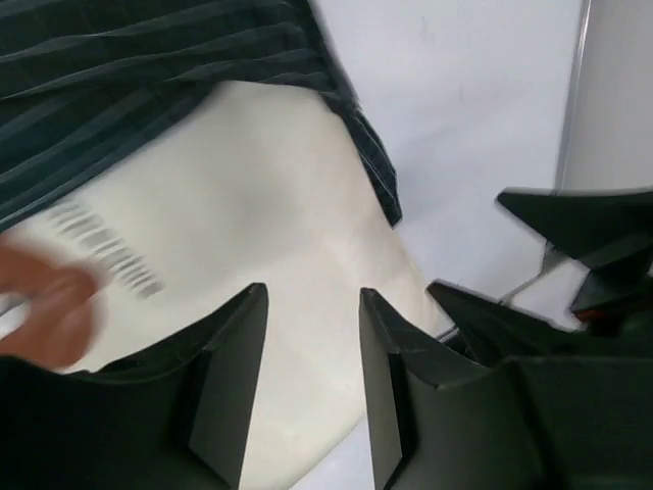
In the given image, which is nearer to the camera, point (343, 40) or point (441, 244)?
point (343, 40)

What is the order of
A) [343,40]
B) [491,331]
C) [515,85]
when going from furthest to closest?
1. [515,85]
2. [343,40]
3. [491,331]

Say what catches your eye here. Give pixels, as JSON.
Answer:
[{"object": "pillowcase", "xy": [153, 61]}, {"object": "pillow", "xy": [265, 204]}]

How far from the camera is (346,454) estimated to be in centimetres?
54.9

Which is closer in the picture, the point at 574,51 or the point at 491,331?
the point at 491,331

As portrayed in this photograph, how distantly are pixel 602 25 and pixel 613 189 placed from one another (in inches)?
9.73

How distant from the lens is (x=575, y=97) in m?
0.62

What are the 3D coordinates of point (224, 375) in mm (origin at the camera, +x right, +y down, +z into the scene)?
(-24, 30, 93)

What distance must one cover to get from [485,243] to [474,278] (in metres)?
0.06

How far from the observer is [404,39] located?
1.292 feet

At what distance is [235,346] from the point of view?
0.10m

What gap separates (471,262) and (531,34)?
30.9 centimetres

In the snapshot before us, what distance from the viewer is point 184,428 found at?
68mm

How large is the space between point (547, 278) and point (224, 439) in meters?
0.77

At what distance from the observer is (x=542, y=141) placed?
0.59m

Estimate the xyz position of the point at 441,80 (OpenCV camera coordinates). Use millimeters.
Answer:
(129, -186, 439)

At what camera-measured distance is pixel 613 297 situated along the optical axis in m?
0.21

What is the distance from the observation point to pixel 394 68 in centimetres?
39.8
